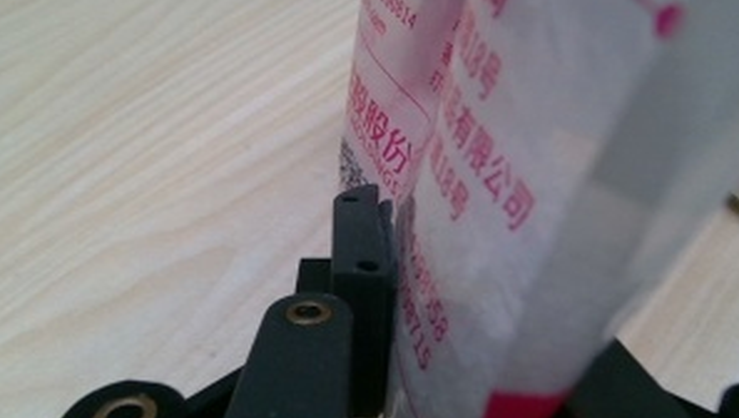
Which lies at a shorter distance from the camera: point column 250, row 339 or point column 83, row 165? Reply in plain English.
Point column 250, row 339 is closest.

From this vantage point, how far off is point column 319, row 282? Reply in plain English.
It's about 9.4 centimeters away.

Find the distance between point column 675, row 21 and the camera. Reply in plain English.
I'd say 3.7 centimeters.

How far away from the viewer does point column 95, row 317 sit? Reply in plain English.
15.2 centimeters.

